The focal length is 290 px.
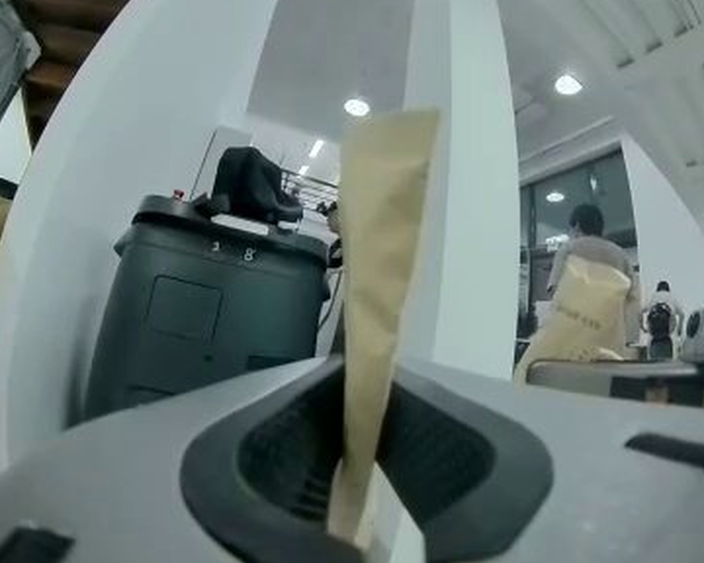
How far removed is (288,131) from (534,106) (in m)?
4.933

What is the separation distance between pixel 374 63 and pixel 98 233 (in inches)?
182.85

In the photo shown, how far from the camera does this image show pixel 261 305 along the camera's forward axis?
2.269ft

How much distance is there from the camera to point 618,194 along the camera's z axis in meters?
4.060

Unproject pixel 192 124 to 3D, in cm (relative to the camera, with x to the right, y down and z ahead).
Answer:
(-79.4, -73.9, 119.9)

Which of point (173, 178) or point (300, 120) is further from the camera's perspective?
point (300, 120)

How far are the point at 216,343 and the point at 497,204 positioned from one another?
0.680m

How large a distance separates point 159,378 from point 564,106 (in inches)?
237.01

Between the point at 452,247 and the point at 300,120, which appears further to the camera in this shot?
the point at 300,120

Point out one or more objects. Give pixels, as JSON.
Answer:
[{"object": "upright tan paper strip", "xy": [380, 288]}]

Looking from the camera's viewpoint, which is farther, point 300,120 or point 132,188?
point 300,120

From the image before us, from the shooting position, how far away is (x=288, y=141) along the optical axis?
5781mm

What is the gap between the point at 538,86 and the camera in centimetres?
352.2

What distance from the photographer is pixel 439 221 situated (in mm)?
521

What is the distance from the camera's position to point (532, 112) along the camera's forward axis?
13.596 feet

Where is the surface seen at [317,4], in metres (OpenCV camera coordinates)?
(-0.470, -3.537, 2.747)

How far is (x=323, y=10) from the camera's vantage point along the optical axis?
2.848m

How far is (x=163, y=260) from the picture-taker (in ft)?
1.977
